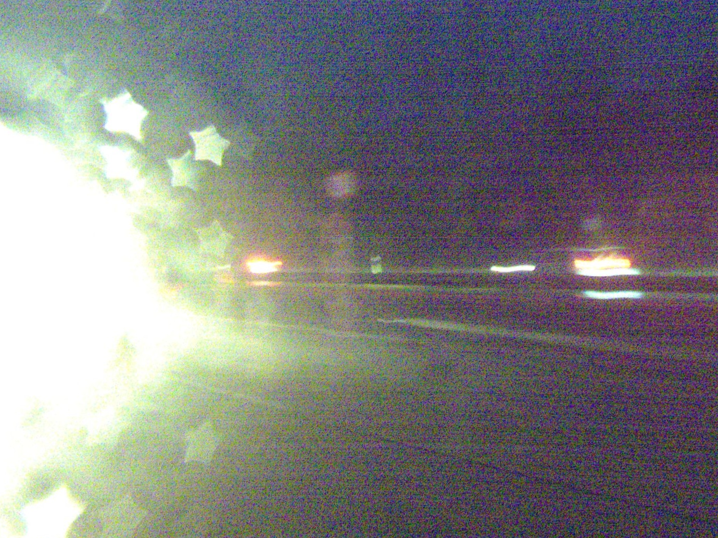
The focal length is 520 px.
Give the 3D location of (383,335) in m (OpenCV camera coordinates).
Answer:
(0.48, 1.24, 10.05)

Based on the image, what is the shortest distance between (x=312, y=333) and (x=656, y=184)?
20.9 m

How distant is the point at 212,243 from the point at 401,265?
23.7 metres

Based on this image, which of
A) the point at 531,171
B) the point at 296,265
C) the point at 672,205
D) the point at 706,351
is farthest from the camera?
the point at 296,265

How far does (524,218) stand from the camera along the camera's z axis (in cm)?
2727

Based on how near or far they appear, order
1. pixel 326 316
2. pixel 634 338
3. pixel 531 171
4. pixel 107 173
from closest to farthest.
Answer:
1. pixel 634 338
2. pixel 326 316
3. pixel 531 171
4. pixel 107 173

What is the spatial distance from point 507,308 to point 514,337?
50 cm

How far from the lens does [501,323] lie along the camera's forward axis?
370 inches

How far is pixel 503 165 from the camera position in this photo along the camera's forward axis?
3685 cm

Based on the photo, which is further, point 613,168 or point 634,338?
point 613,168

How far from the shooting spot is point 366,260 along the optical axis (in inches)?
1285

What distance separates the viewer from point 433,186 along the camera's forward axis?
32.9 metres

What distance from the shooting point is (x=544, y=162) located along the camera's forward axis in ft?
87.0

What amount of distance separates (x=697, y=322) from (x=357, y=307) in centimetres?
766

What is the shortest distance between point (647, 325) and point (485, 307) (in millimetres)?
2566

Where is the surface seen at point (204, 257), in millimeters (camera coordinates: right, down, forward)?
(-13655, -957, 45929)

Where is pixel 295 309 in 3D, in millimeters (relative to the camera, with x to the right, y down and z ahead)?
(-1702, 1050, 13978)

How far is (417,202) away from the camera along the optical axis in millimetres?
32503

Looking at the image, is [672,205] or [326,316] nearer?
[326,316]

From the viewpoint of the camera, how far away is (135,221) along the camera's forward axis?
62.8 m

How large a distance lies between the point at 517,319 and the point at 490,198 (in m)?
22.9

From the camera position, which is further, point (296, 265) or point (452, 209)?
point (296, 265)

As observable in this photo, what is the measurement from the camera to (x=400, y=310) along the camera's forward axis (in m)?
11.6
